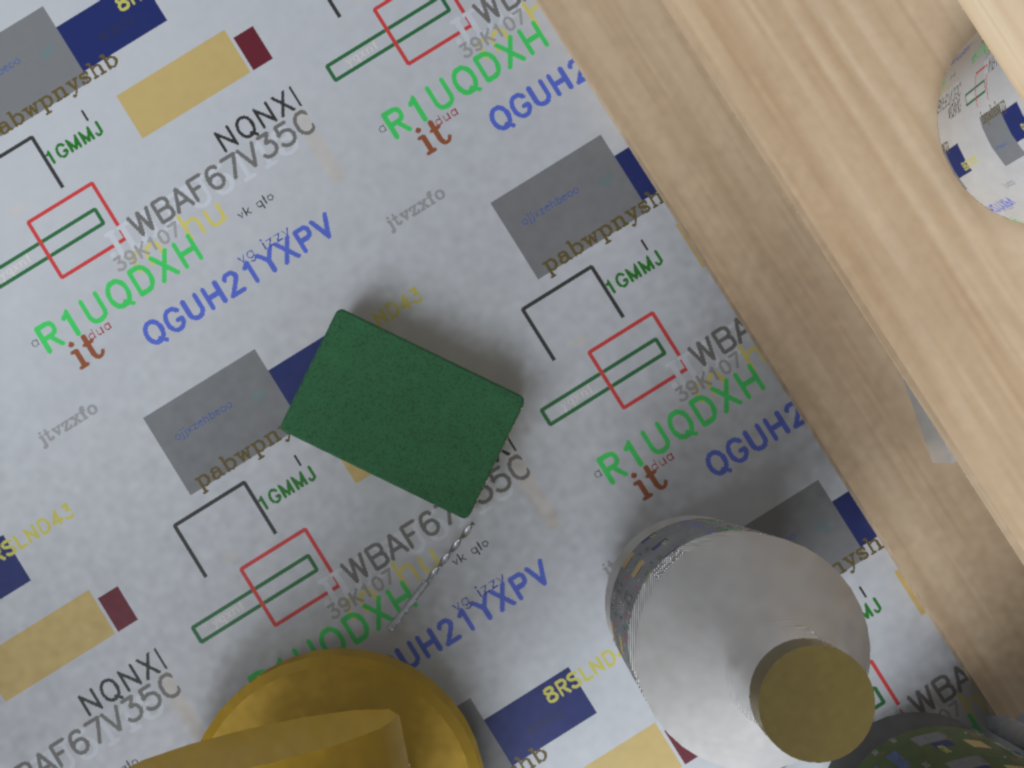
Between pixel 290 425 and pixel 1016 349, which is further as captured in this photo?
pixel 290 425

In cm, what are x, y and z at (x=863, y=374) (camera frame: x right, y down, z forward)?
(15.1, -0.4, 73.0)

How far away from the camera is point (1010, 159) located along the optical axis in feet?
1.529

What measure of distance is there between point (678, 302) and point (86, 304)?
258 mm

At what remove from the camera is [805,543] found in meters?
0.738

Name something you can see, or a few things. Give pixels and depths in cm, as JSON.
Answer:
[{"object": "sponge", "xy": [402, 413], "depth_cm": 70.7}]

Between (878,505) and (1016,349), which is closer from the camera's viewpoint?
(1016,349)

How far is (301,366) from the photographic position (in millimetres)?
741

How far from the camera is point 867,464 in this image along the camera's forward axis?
729mm

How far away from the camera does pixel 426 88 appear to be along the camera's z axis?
0.746 meters

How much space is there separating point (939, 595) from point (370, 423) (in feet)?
0.831

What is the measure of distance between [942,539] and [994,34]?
0.447m

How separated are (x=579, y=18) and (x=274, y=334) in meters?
0.191

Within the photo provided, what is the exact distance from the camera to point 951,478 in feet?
2.389

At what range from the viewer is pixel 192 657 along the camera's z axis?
2.413 ft

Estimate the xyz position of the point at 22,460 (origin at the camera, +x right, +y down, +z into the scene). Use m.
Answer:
(-0.213, 0.033, 0.739)

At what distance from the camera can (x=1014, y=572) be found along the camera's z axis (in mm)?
727
